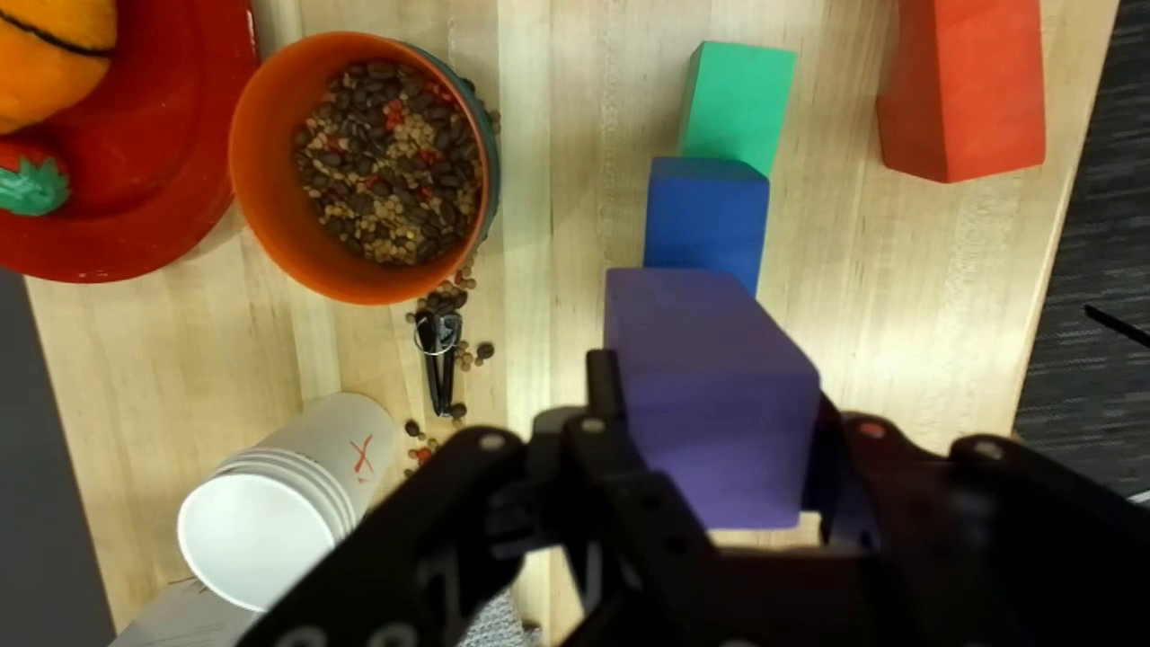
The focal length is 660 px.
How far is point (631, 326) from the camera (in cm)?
15.2
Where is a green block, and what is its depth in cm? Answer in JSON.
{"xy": [740, 75], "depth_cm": 25.7}
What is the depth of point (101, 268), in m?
0.377
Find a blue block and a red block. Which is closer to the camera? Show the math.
Blue block: pixel (708, 194), depth: about 20.0 cm
Red block: pixel (959, 101), depth: about 25.2 cm
Depths: 20.0 < 25.2
Closer to the camera: blue block
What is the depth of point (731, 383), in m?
0.127
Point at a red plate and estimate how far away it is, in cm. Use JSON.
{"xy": [137, 140], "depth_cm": 37.4}
